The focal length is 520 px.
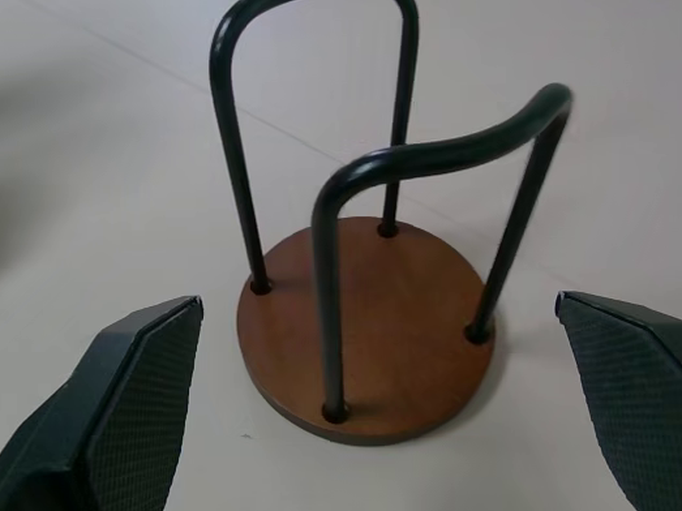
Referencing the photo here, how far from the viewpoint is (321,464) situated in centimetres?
17.7

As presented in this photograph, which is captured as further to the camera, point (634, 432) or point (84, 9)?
point (84, 9)

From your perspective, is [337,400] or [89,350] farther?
[337,400]

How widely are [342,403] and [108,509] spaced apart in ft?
0.373

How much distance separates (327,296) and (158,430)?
5.9 centimetres

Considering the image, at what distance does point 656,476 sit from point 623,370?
1.5 cm

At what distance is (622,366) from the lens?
83mm

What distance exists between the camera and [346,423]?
0.586ft

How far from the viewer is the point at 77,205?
0.259 metres

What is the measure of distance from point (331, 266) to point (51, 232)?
18.9 cm

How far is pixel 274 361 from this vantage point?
19.4 centimetres

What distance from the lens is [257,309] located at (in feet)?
0.683

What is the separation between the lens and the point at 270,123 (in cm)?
30.3

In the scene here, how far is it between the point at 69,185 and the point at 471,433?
0.231 meters

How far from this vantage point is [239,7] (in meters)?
0.130

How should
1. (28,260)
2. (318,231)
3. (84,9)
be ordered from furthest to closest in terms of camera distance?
(84,9)
(28,260)
(318,231)

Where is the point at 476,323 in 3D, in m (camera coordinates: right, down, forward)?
(0.050, 0.025, 0.191)

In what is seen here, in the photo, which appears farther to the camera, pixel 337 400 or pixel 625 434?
pixel 337 400

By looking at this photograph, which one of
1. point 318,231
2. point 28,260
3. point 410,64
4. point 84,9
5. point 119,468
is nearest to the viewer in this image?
point 119,468

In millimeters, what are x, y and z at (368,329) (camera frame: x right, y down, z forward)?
(11, 29, 202)

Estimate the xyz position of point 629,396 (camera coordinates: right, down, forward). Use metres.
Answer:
(0.045, 0.022, 0.081)

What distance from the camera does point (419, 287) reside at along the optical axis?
21.5 cm
